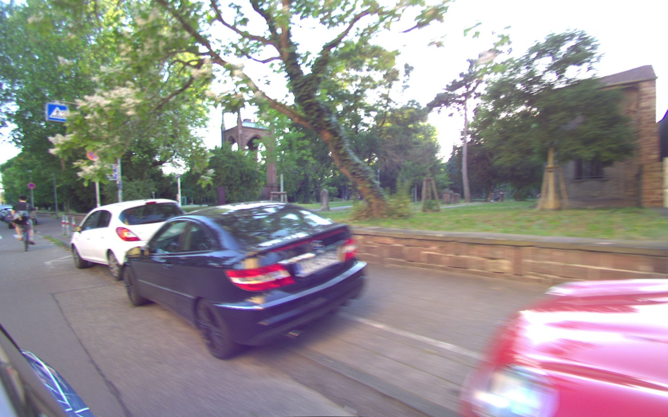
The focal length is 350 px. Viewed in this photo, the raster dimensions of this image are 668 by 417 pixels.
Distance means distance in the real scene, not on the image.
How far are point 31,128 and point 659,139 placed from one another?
41.6 m

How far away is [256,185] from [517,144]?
85.2 feet

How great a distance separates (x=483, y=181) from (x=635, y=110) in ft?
93.7

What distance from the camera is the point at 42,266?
8.95m

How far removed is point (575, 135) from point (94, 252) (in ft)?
54.6

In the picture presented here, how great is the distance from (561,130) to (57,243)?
2023cm

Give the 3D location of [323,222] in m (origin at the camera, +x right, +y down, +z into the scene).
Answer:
(-0.06, 0.16, 3.80)

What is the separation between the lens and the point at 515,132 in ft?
44.7

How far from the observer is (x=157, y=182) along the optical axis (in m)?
26.9

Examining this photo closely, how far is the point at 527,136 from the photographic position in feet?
42.7

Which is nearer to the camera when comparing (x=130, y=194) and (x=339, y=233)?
(x=339, y=233)

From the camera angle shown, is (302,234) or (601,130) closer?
(302,234)

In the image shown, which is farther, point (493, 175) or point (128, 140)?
point (493, 175)

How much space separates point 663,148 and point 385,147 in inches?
812

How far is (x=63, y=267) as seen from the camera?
8871mm

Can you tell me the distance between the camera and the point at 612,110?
1206 cm

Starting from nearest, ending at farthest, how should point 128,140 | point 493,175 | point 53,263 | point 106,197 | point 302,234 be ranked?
1. point 302,234
2. point 53,263
3. point 128,140
4. point 106,197
5. point 493,175

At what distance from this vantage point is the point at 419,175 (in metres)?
39.9

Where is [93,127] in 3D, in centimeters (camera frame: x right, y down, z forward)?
(-609, -201, 899)

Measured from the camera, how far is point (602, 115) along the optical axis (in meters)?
11.4

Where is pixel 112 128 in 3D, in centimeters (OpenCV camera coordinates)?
(-576, -205, 923)

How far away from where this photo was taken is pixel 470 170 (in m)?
43.6

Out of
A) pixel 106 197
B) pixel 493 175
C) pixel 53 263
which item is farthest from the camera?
pixel 493 175
